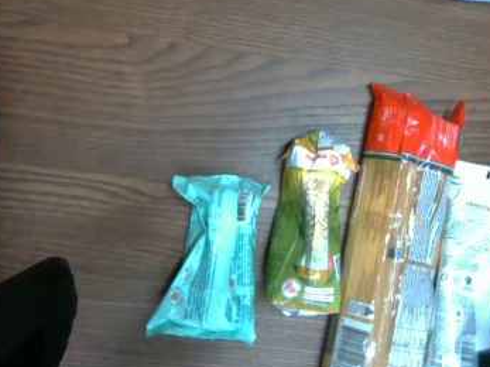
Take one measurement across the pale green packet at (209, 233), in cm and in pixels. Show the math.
True size ≈ 12.3 cm
Edges: (200, 338), (215, 175)
Size in the image = √((215 - 200)² + (338 - 175)²) = 164 px
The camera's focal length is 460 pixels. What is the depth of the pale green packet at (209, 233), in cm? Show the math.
Distance = focal length · true size / size in the image = 460 · 12.3 / 164 = 34.5 cm
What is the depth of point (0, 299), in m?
0.07
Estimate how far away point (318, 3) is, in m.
0.44
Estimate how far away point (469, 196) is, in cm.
39.5
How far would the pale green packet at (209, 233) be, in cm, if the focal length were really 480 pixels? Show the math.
Distance = focal length · true size / size in the image = 480 · 12.3 / 164 = 36.0 cm
